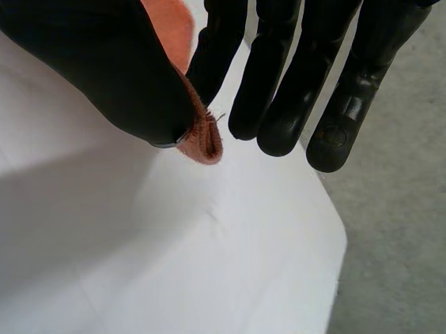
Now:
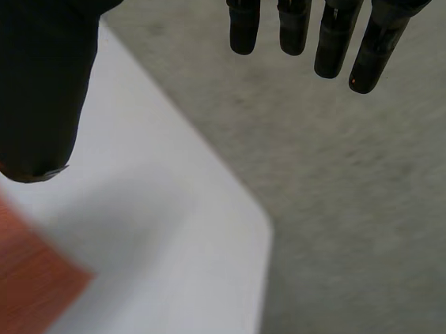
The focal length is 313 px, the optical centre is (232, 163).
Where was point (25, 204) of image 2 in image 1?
[188, 180]
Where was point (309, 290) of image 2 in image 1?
[372, 308]
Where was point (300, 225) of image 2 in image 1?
[378, 245]
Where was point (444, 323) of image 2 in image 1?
out of view
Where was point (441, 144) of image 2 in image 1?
out of view
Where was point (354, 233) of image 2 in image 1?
[434, 267]
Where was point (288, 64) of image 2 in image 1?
[405, 91]
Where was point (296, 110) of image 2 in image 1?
[402, 136]
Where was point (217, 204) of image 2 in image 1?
[309, 208]
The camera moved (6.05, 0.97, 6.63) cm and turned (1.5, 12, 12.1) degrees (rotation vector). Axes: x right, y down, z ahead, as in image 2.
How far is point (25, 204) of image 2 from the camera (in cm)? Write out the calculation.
Match in image 1: (188, 180)
Lens distortion: small
Without the rotation = (188, 180) rotated by (-1.5, -12, -12.1) degrees = (124, 206)
Shift in x = 124 - 25 = 99 px
Pixels from centre = 124 - 232 = -108 px
Depth = (focal length * move right - pixels from centre * move ahead) / shift = (313 * 6.05 - (-108) * 6.63) / 99 = (1893.65 - (-716.04)) / 99 = 2609.69 / 99 = 26.4 cm
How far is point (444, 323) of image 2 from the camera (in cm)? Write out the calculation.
Match in image 1: out of view, so can't triangulate
Estimated depth: about 66.5 cm
